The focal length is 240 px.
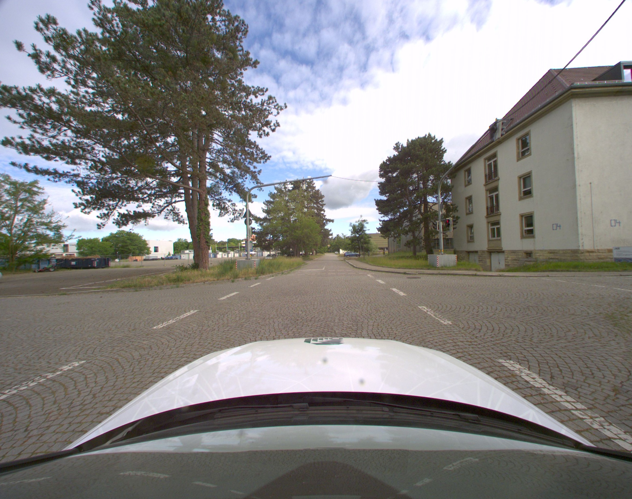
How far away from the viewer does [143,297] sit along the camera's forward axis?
908cm

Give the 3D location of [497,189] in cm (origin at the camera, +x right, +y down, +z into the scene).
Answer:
(1947, -631, 2601)

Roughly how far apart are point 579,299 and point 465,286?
292 centimetres

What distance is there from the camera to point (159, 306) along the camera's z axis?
7206 millimetres

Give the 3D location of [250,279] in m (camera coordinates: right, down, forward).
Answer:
(-4.20, 1.84, 14.25)

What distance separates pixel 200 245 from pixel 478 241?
29.2 metres

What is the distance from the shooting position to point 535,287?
8401 millimetres

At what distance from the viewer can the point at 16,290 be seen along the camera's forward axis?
1254cm

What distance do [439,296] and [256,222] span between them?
52.6 metres

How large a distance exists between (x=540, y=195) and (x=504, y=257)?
23.5 ft

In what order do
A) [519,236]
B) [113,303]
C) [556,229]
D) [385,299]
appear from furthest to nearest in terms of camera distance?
[519,236], [556,229], [113,303], [385,299]

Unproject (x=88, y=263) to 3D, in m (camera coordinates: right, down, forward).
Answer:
(-33.13, 2.12, 33.83)

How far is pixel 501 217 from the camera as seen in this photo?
23843 mm

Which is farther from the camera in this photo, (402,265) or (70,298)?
(402,265)

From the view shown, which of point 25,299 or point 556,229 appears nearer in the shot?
point 25,299

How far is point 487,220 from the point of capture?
2605 cm

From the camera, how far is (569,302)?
618cm

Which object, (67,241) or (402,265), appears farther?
(67,241)

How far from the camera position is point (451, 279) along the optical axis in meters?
10.9

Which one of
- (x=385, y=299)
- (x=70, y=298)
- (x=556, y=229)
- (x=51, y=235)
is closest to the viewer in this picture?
(x=385, y=299)

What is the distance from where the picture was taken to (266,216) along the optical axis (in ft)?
188

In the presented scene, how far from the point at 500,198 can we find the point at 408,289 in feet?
73.0

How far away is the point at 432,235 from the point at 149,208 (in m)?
27.5
